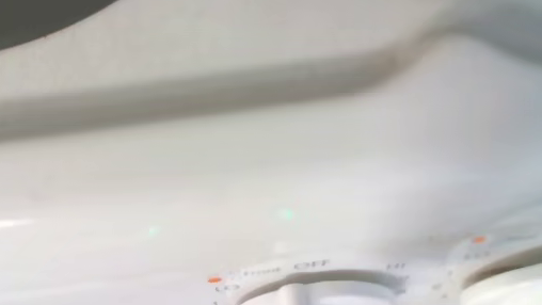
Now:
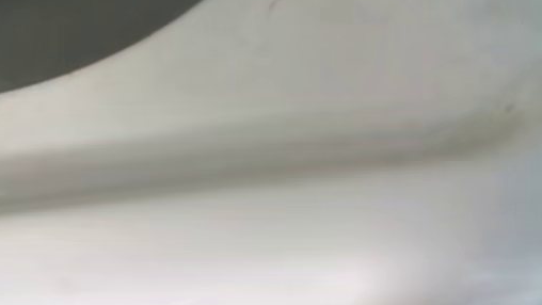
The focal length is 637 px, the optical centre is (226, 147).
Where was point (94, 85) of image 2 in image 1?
[65, 46]
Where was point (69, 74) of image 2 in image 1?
[46, 36]
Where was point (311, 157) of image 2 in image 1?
[237, 99]
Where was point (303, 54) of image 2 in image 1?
[232, 19]
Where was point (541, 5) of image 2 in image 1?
out of view
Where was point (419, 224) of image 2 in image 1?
[317, 146]
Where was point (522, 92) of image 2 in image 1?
[404, 46]
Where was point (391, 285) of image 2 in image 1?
[298, 195]
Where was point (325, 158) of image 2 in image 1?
[248, 99]
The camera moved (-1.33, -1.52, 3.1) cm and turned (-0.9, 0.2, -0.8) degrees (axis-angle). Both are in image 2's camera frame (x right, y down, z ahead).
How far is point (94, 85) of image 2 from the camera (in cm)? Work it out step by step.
Same point in image 1: (65, 46)
Lens distortion: small
Without the rotation = (65, 46) rotated by (0.9, -0.2, 0.8) degrees = (64, 33)
Parallax in y = 33 - 85 = -52 px
Pixels from centre = 33 - 147 = -114 px
Depth = (focal length * move down - pixels from centre * move ahead) / parallax = (637 * (-1.52) - (-114) * 3.1) / (-52) = (-968.24 - (-353.4)) / (-52) = -614.84 / (-52) = 11.8 cm
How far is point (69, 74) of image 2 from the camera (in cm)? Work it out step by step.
Same point in image 1: (46, 36)
Lens distortion: small
Without the rotation = (46, 36) rotated by (0.9, -0.2, 0.8) degrees = (45, 23)
Parallax in y = 23 - 74 = -51 px
Pixels from centre = 23 - 147 = -124 px
Depth = (focal length * move down - pixels from centre * move ahead) / parallax = (637 * (-1.52) - (-124) * 3.1) / (-51) = (-968.24 - (-384.4)) / (-51) = -583.84 / (-51) = 11.4 cm
